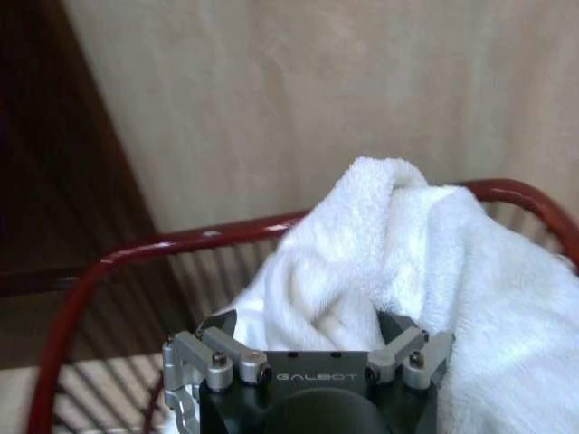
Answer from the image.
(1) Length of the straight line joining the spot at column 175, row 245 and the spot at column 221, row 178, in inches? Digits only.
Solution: 2.8
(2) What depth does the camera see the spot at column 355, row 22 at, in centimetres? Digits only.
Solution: 23.4
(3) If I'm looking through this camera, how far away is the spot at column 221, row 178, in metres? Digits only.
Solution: 0.311
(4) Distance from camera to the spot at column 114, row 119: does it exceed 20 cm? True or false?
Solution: true
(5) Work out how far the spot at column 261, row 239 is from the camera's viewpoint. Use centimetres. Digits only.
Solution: 27.7
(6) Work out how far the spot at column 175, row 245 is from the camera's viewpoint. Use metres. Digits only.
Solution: 0.272
